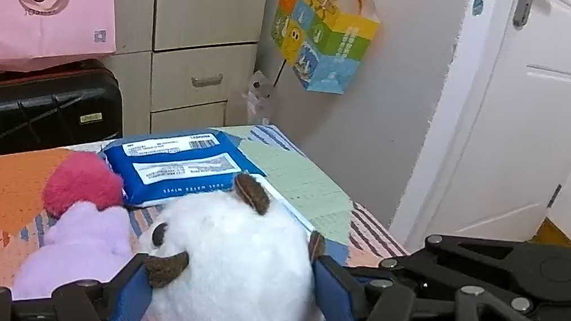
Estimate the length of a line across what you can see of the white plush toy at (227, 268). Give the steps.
Actual span ≈ 5.8 cm
Opposite edges: (146, 268), (312, 270)
Span in the image = √((312 - 146)² + (270 - 268)²) = 166 px
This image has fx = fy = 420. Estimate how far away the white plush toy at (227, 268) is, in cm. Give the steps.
Depth = focal length · actual span / span in the image = 420 · 5.8 / 166 = 14.7 cm
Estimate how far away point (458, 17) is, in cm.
64.6
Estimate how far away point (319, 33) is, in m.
0.84
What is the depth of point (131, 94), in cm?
113.4
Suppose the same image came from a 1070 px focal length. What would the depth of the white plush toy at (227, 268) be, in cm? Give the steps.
Depth = focal length · actual span / span in the image = 1070 · 5.8 / 166 = 37.4 cm
